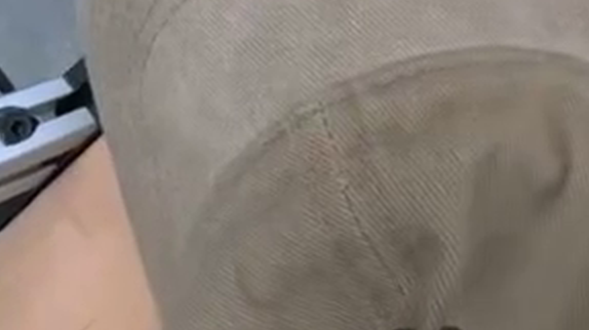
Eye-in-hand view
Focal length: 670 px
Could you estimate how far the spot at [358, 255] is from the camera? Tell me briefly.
Close to 12.1 centimetres.
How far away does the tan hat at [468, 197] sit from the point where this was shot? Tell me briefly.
Depth: 12.0 centimetres.
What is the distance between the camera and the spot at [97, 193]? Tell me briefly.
Roughly 18.8 centimetres.
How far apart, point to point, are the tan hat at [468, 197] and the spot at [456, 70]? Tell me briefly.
About 2.3 centimetres apart.
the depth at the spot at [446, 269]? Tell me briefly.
11.9 centimetres, roughly.
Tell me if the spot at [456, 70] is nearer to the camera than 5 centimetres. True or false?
false
